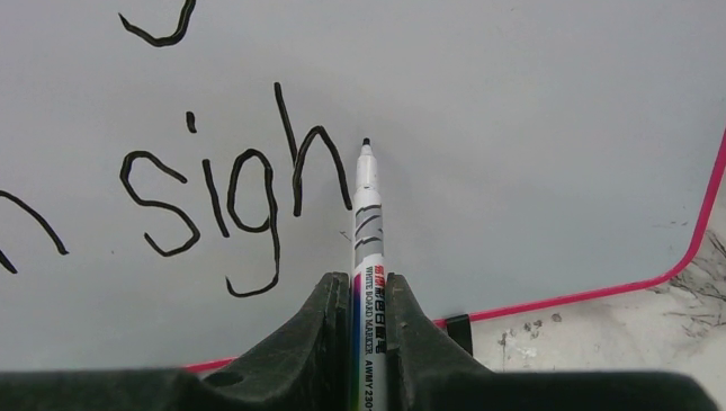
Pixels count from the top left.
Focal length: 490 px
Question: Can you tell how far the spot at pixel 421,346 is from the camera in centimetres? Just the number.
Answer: 8.7

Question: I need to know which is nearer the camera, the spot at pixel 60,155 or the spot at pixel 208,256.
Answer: spot at pixel 60,155

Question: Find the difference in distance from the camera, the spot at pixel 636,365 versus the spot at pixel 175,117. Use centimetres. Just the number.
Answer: 8.6

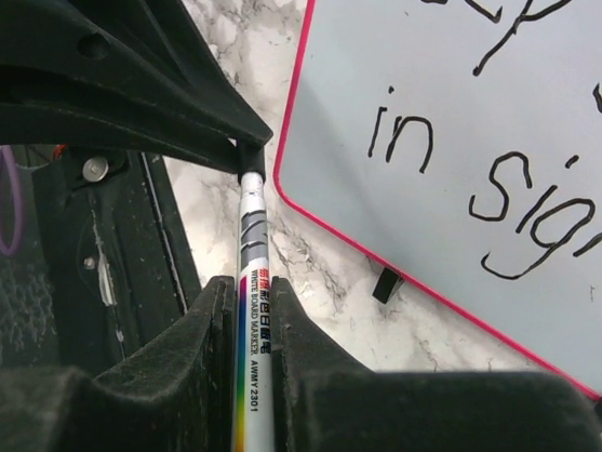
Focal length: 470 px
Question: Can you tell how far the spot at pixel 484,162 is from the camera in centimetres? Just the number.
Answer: 29.1

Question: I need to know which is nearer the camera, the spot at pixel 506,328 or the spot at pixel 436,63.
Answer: spot at pixel 436,63

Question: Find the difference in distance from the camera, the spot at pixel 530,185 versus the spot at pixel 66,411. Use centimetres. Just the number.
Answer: 25.0

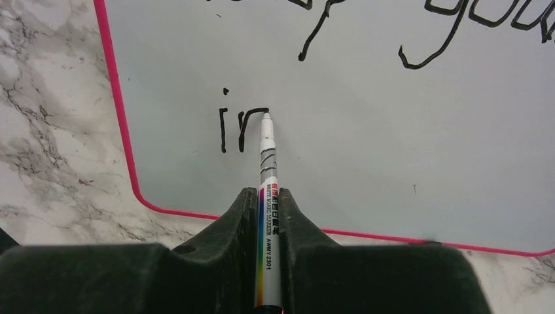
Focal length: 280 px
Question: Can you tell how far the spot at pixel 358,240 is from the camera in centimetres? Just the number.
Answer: 29.6

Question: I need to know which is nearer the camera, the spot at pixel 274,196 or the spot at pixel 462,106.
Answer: spot at pixel 274,196

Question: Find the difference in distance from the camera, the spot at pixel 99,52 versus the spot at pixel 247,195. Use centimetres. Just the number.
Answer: 18.6

